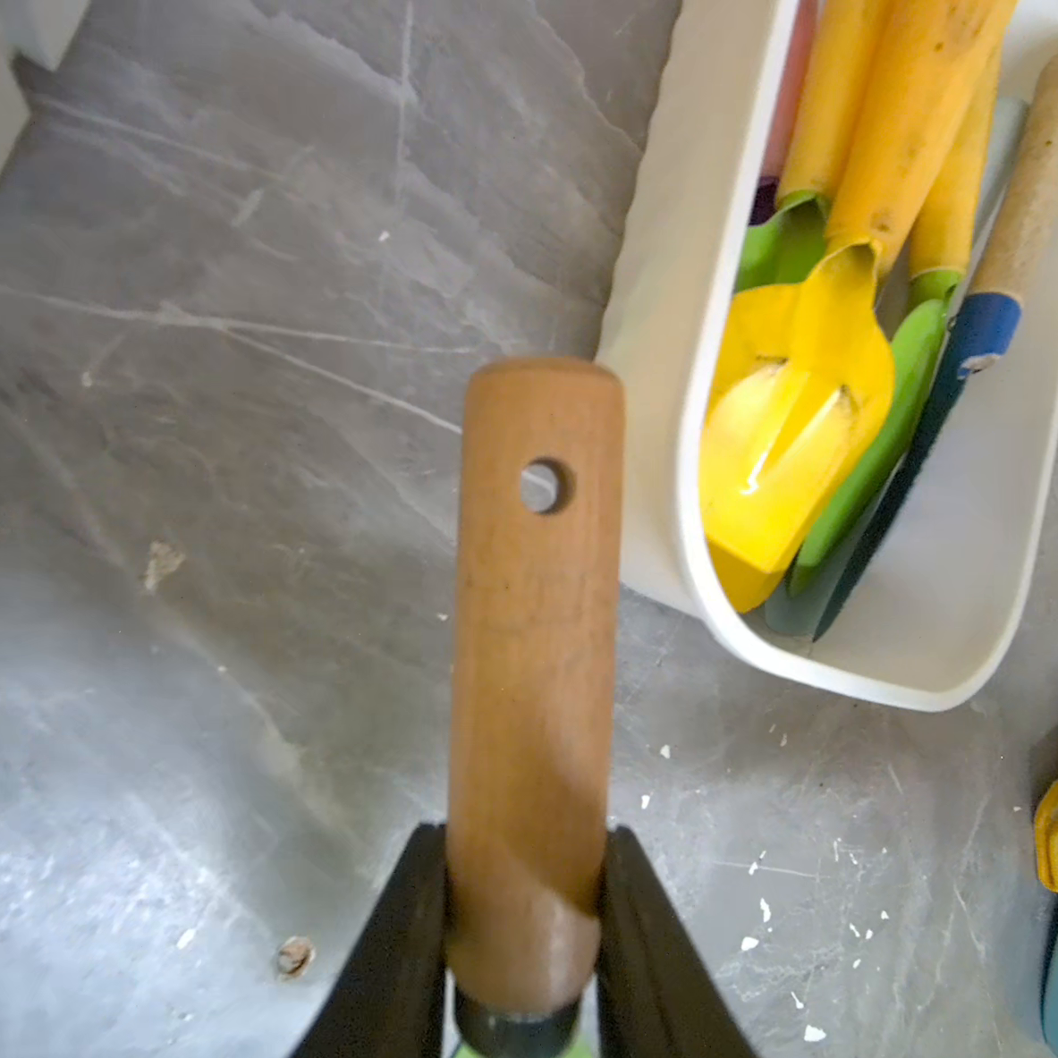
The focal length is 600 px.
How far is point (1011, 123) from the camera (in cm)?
21.7
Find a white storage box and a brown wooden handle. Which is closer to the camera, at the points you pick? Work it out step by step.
White storage box: at (915, 642), depth ≈ 21.0 cm
Brown wooden handle: at (545, 408), depth ≈ 7.4 cm
Depths: 7.4 < 21.0
Closer to the camera: brown wooden handle
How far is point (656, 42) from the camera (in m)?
0.200
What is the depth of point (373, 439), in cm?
16.3
